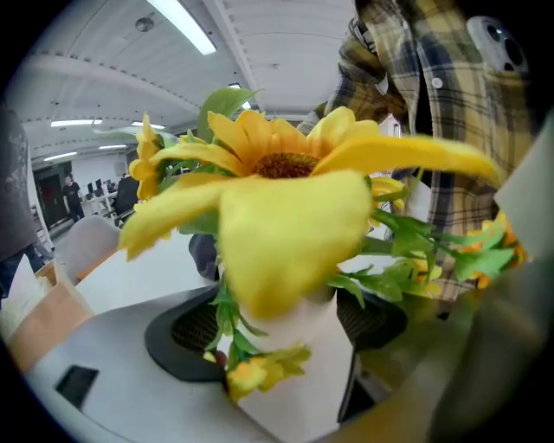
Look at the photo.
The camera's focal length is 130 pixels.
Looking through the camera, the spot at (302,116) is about 367 cm away.
